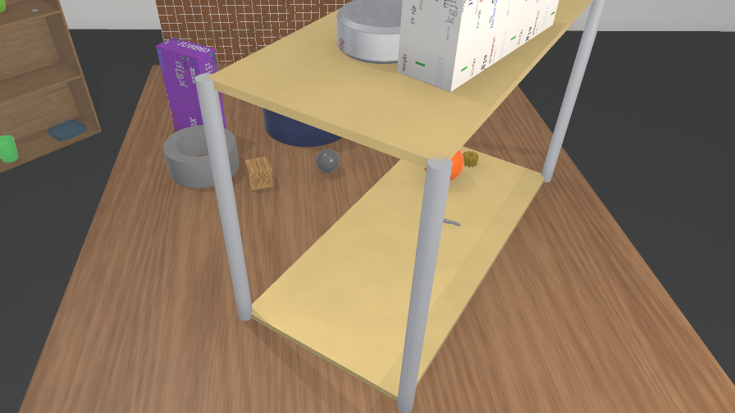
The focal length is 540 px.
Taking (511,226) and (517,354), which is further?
(511,226)

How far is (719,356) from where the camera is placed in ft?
5.448

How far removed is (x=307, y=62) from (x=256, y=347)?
0.341 meters

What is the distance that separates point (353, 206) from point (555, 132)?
1.117ft

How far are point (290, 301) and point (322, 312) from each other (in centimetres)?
4.4

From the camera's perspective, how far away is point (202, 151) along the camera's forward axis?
3.094 feet

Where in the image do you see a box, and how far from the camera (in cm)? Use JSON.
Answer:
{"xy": [181, 79], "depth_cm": 90.7}

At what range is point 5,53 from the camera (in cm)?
222.8

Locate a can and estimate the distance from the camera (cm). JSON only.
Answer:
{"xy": [370, 30], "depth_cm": 48.7}

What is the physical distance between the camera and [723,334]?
172.6 cm

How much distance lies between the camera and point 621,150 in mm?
2531

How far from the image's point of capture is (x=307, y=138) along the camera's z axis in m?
0.965

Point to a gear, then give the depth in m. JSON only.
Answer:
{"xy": [470, 158], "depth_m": 0.922}

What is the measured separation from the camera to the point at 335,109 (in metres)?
0.441

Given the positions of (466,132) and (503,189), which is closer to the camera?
(466,132)

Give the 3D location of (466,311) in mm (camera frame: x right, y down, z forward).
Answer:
(127, 135, 699)

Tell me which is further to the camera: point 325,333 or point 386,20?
point 325,333

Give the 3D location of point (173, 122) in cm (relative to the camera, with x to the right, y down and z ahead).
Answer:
(-35.0, -15.2, 98.3)

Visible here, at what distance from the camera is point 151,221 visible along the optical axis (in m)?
0.811

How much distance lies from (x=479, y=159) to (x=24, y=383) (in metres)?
1.404
